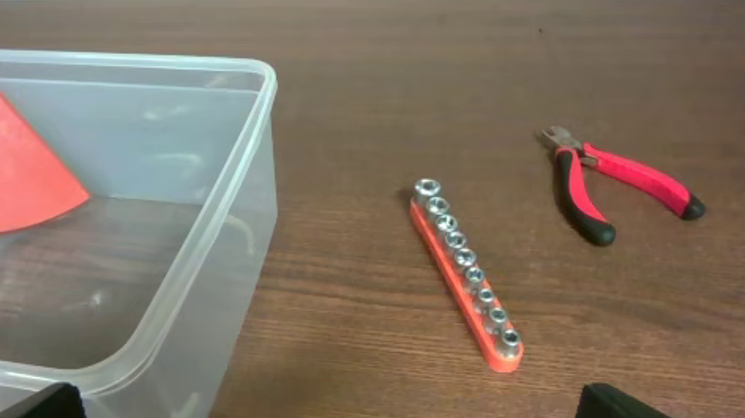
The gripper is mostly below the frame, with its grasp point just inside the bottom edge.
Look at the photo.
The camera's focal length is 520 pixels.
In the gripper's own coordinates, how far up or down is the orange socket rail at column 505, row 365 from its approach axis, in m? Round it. Down: 0.09 meters
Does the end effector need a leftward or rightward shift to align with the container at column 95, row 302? Left
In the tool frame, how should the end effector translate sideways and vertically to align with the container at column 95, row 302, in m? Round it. Left: 0.13 meters / down: 0.09 meters
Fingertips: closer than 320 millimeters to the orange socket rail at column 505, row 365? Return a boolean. True
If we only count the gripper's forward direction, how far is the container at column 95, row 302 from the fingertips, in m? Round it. 0.17 meters
